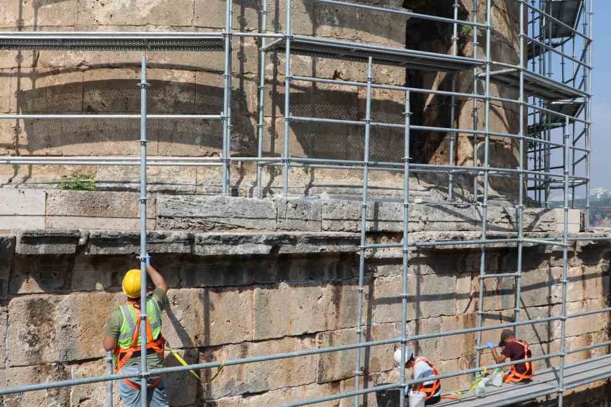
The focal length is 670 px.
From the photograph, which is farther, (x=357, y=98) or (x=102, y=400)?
(x=357, y=98)

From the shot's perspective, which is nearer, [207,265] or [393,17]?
[207,265]

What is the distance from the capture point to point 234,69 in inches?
293

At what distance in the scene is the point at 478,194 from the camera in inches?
344

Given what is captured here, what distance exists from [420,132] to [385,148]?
1.51 m

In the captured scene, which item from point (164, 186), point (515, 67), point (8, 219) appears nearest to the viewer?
point (8, 219)

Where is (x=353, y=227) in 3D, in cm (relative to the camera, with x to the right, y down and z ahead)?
(45, 22, 640)

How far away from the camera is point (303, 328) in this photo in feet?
20.0

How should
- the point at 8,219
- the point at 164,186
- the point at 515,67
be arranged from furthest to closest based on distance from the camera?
the point at 515,67 → the point at 164,186 → the point at 8,219

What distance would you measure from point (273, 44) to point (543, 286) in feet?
14.3

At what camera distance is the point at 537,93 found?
33.3 feet

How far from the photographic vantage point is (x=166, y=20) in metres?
7.26

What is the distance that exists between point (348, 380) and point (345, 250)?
1.29 m

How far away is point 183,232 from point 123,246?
493 mm

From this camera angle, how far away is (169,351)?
5.23 meters

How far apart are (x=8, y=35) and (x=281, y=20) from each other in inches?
115

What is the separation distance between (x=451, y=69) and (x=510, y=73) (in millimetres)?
1378

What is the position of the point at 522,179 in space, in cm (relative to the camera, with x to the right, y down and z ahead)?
(270, -30, 843)

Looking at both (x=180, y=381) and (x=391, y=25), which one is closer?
(x=180, y=381)

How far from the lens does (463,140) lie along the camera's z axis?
9.23 meters

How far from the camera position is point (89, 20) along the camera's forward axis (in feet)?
23.8

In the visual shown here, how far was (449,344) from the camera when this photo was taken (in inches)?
283

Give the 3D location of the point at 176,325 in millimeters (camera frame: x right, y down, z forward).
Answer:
(-1050, 992, 5446)
